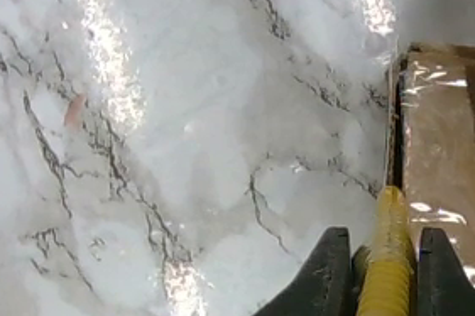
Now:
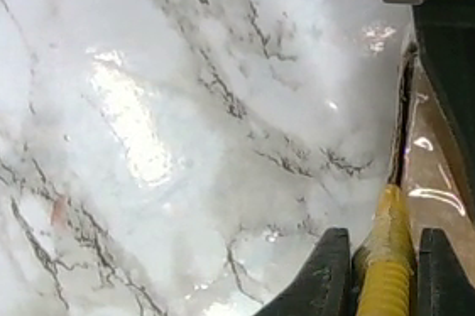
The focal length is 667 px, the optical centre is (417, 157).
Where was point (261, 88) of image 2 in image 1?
[308, 10]
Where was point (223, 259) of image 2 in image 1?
[245, 187]
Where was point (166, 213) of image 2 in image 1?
[190, 130]
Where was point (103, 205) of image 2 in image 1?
[124, 112]
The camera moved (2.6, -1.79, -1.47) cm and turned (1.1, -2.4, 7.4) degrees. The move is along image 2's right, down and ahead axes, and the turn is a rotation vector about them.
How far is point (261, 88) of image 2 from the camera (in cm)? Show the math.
Same point in image 1: (308, 10)
Lens distortion: small
With the camera's turn undone = (308, 10) rotated by (-1.1, 2.4, -7.4) degrees = (320, 38)
Disparity in x = 320 - 261 = 59 px
Pixels from centre = 320 - 417 = -97 px
Depth = (focal length * move right - pixels from centre * move ahead) / disparity = (667 * 2.6 - (-97) * (-1.47)) / 59 = (1734.2 - 142.59) / 59 = 1591.61 / 59 = 27.0 cm
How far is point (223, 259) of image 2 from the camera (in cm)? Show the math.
Same point in image 1: (245, 187)
Lens distortion: small
With the camera's turn undone = (245, 187) rotated by (-1.1, 2.4, -7.4) degrees = (280, 219)
Disparity in x = 280 - 223 = 57 px
Pixels from centre = 280 - 417 = -137 px
Depth = (focal length * move right - pixels from centre * move ahead) / disparity = (667 * 2.6 - (-137) * (-1.47)) / 57 = (1734.2 - 201.39) / 57 = 1532.81 / 57 = 26.9 cm
